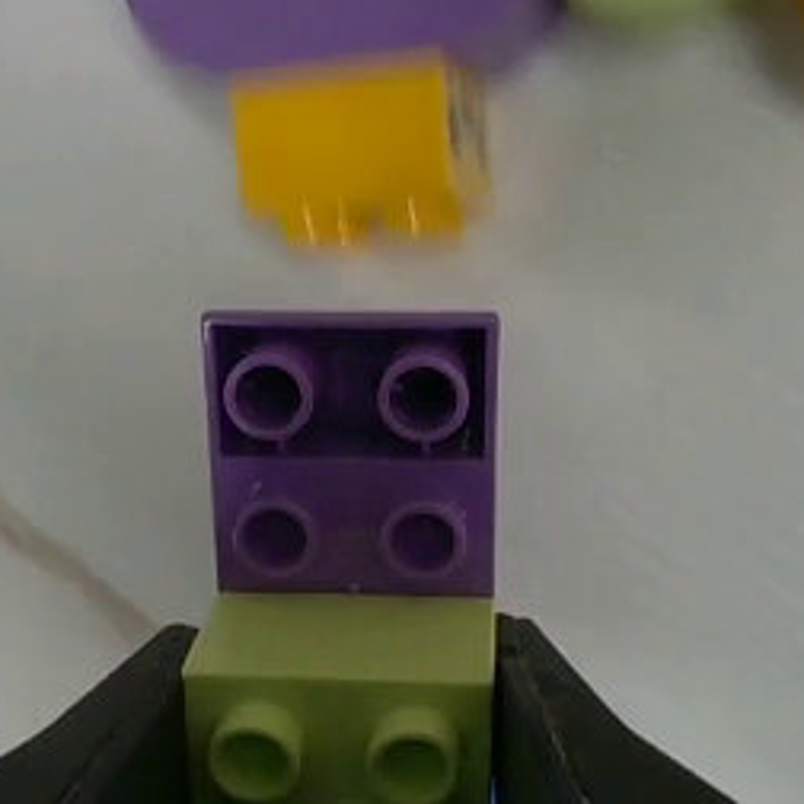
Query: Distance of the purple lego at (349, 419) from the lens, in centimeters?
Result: I'd estimate 13.5 cm.
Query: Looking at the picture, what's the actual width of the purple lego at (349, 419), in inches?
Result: Something like 1.2 in.
